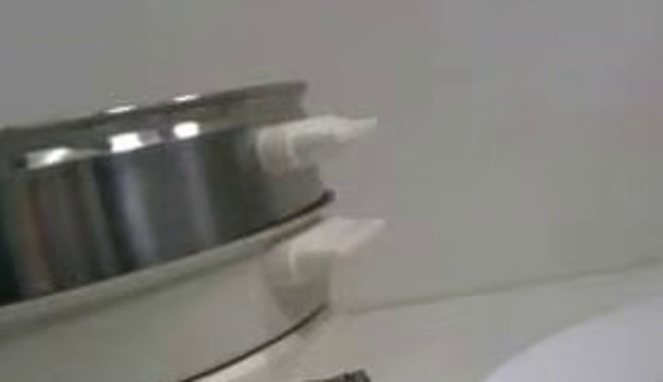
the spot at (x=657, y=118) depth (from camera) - 27 in
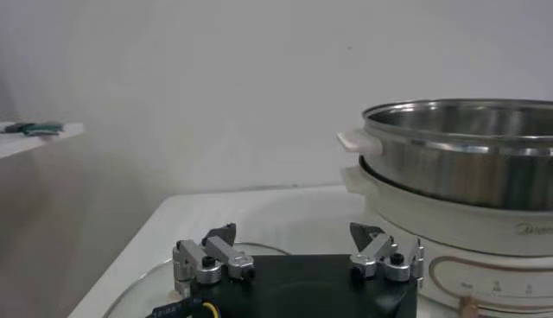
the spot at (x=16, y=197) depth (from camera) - 28 in
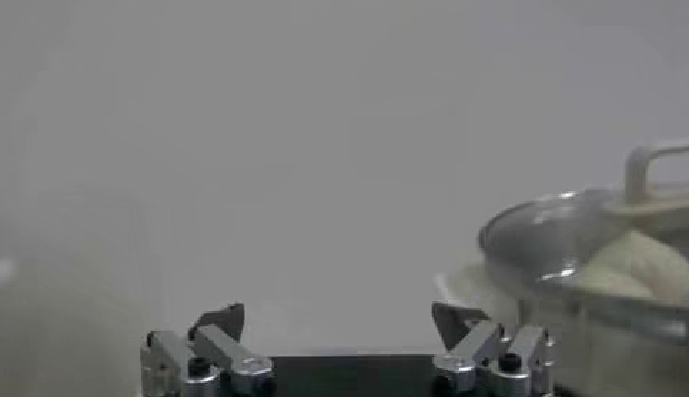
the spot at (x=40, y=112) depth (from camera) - 24 in
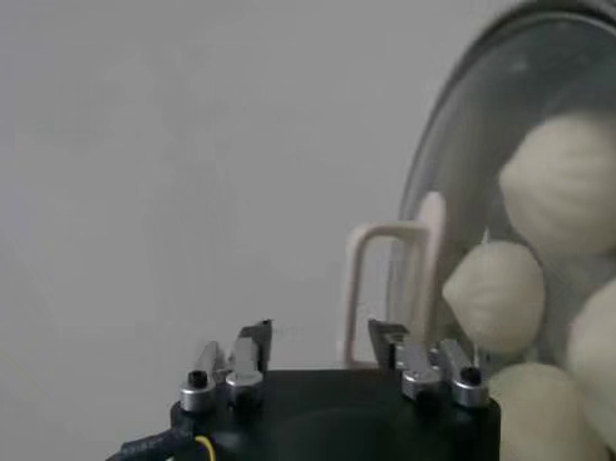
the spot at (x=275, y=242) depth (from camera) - 20 in
